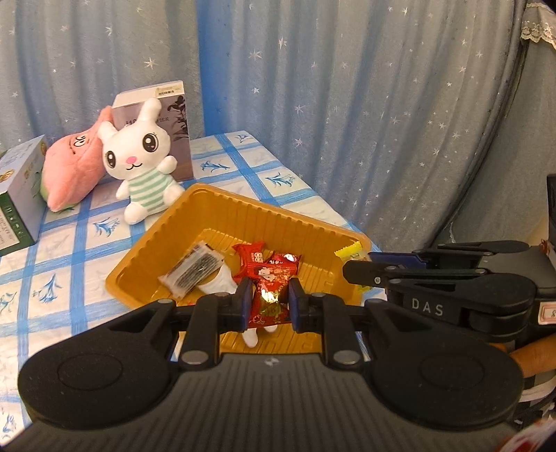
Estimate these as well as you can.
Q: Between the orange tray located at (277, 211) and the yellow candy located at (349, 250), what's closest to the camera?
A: The yellow candy
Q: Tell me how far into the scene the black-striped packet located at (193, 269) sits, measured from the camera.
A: 32.4 cm
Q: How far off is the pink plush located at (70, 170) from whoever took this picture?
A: 36.7 cm
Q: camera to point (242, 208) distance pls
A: 36.7 cm
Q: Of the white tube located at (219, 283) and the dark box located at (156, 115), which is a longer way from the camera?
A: The dark box
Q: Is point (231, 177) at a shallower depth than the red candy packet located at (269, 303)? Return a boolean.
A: False
